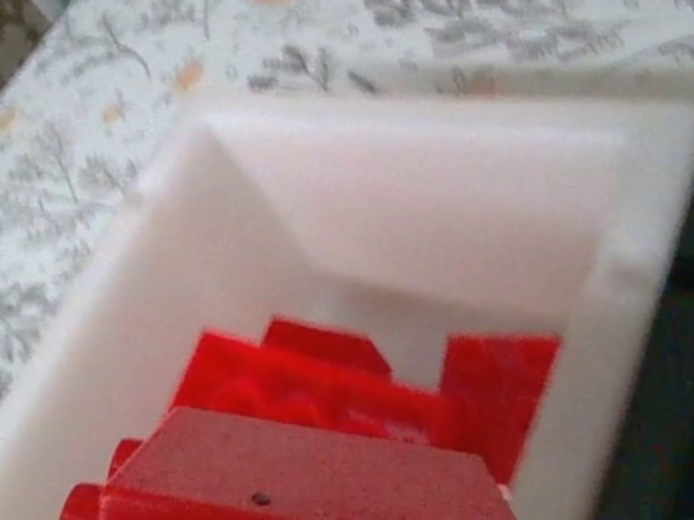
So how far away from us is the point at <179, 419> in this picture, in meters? ~0.085 m
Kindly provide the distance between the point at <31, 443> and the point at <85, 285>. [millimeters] ~38 mm
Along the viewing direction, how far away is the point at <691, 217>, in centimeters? ~12.8 cm
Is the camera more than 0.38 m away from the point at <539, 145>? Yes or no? No
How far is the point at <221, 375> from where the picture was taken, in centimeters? ~18.4 cm
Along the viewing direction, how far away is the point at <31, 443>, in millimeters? ~165 mm
